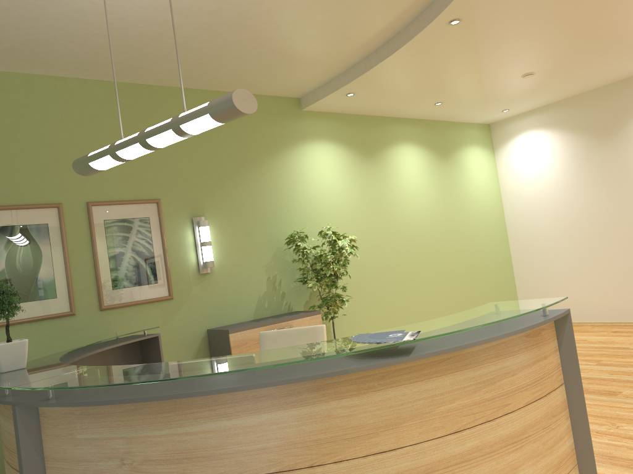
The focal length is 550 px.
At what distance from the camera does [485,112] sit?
8.17 metres

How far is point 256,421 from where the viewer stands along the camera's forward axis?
80.4 inches

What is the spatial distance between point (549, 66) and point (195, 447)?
19.7 ft

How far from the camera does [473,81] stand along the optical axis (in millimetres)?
6505

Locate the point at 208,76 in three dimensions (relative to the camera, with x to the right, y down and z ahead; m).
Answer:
(-1.09, -1.62, 5.52)

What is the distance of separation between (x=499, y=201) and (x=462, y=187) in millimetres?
936

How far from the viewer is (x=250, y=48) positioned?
4990 mm

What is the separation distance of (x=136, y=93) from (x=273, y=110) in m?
1.62

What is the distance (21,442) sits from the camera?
7.62 feet

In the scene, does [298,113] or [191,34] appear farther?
[298,113]

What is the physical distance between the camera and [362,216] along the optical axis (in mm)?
7068

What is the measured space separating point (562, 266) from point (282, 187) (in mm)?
4675

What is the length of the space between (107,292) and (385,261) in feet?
11.7

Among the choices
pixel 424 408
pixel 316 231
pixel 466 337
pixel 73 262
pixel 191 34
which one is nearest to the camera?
pixel 424 408

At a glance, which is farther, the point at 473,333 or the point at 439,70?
the point at 439,70

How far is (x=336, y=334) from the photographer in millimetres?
6569

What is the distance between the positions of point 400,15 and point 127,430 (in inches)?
158

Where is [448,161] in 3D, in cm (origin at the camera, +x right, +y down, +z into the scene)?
(200, -114, 829)

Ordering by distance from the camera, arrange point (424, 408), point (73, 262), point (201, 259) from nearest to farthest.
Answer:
point (424, 408) < point (73, 262) < point (201, 259)

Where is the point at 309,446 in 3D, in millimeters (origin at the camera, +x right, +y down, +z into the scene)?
(-26, 782, 2043)

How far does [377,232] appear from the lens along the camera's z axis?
7.19m

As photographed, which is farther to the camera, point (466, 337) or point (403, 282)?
point (403, 282)

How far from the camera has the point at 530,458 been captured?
2367mm
